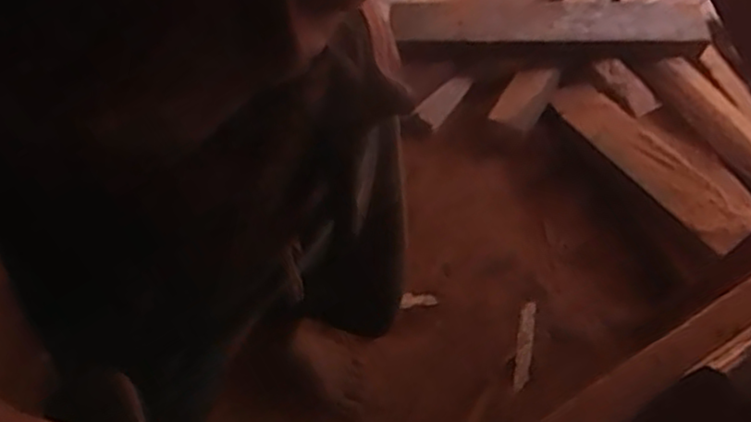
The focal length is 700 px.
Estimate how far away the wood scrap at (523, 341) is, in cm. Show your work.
Endpoints: (528, 302), (519, 391)
Real span: about 16.2 cm
Span in the image = sqrt((528 - 519)^2 + (391 - 302)^2) = 89 px
Depth = focal length * real span / span in the image = 700 * 16.2 / 89 = 127.4 cm
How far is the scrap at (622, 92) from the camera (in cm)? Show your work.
Endpoints: (597, 61), (650, 112)
Real span: about 17.1 cm
Span in the image = sqrt((650 - 597)^2 + (112 - 61)^2) = 74 px
Depth = focal length * real span / span in the image = 700 * 17.1 / 74 = 161.8 cm
